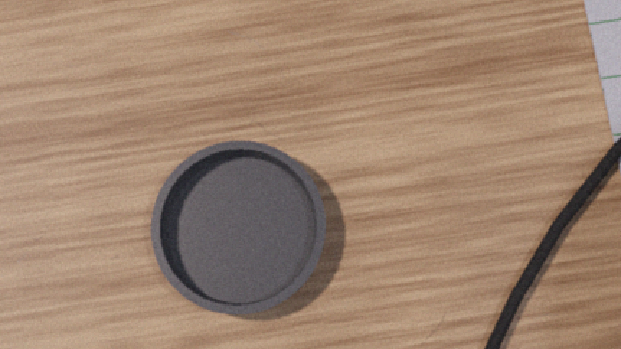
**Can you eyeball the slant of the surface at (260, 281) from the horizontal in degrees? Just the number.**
0

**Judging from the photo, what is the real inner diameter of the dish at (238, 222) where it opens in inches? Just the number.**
2.2

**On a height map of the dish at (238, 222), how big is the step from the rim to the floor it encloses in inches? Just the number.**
0.3

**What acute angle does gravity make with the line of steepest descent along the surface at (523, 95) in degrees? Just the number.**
90

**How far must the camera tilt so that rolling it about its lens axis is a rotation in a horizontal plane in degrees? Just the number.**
11

